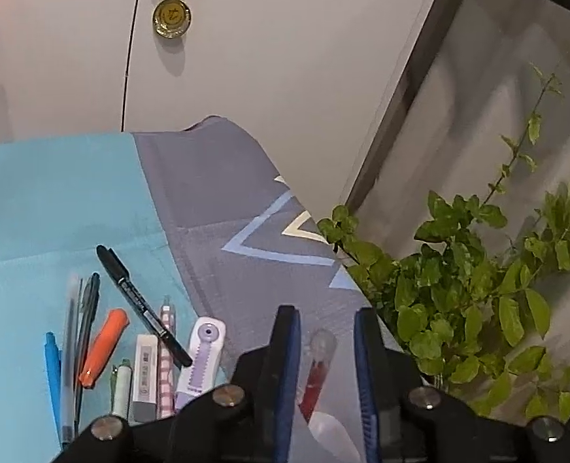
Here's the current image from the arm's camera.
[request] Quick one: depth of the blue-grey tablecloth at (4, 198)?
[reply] 33 cm or so.
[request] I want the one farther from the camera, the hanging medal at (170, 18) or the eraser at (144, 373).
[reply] The hanging medal is deeper.
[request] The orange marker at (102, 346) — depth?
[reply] Around 25 cm.
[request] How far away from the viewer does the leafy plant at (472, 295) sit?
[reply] 58 cm.
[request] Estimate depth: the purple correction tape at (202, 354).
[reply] The depth is 27 cm.
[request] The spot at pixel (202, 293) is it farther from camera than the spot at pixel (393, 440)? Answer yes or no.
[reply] Yes.
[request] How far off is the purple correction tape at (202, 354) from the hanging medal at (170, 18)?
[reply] That's roughly 48 cm.
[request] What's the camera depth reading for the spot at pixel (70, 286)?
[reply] It's about 29 cm away.
